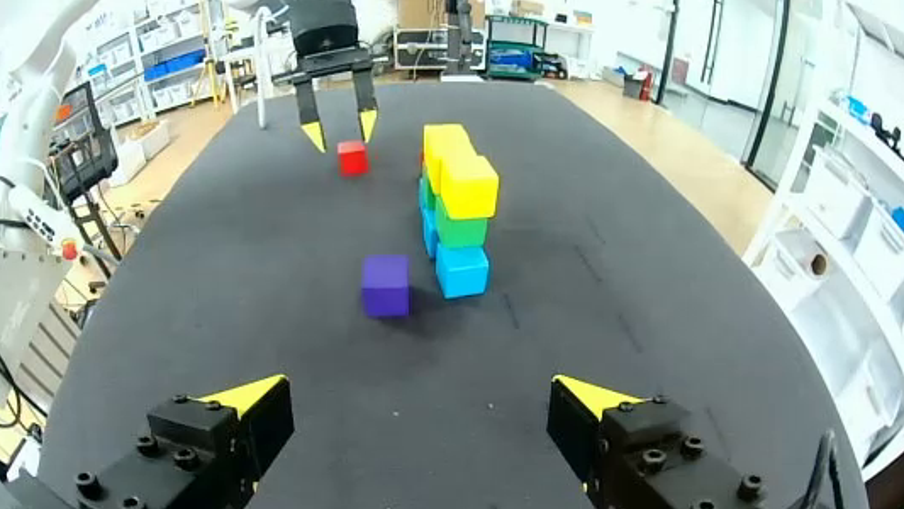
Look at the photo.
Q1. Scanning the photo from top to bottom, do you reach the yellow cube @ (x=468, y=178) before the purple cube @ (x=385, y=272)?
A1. yes

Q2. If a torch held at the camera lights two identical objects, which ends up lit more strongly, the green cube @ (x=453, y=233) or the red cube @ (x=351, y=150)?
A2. the green cube

